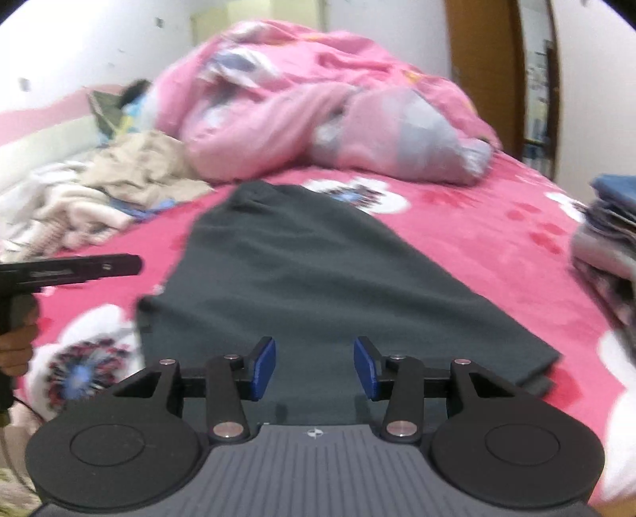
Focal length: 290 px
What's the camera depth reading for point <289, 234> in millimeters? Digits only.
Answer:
382
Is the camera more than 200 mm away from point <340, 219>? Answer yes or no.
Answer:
yes
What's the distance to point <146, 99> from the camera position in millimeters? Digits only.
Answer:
746
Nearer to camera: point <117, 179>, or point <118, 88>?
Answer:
point <117, 179>
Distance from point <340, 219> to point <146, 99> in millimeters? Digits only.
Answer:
861
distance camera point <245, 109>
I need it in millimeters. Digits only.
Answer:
787
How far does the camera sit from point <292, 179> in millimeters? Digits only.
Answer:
723
